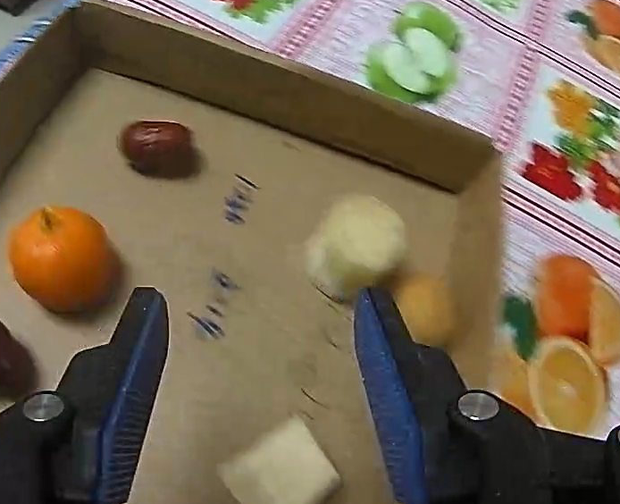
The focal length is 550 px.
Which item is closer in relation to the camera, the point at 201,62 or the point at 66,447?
the point at 66,447

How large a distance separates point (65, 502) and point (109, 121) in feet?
0.65

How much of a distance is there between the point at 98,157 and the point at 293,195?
86 millimetres

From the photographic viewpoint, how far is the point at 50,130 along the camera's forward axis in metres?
0.22

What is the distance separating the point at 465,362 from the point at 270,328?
0.07m

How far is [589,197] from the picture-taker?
27.2 centimetres

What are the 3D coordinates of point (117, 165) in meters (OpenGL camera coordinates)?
(-0.082, 0.035, -0.222)

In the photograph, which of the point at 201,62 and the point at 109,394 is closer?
the point at 109,394

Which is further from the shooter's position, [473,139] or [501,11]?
[501,11]

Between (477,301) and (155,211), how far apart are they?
5.18 inches

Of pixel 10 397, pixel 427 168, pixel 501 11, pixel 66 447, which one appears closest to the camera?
pixel 66 447

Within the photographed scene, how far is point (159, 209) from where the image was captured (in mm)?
217

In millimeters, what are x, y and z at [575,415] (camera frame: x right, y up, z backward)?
(118, -76, -218)

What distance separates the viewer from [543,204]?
265 mm

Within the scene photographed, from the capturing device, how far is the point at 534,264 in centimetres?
24.9

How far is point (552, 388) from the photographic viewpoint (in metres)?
0.22

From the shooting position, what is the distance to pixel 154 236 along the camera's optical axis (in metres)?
0.21

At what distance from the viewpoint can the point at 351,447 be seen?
0.19m

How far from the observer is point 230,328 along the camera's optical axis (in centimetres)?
20.2

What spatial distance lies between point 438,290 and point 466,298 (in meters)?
0.02

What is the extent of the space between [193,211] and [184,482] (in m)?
0.11

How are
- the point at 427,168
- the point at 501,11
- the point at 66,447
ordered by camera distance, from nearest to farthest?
1. the point at 66,447
2. the point at 427,168
3. the point at 501,11

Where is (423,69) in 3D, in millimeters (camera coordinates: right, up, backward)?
(64, 99, -289)
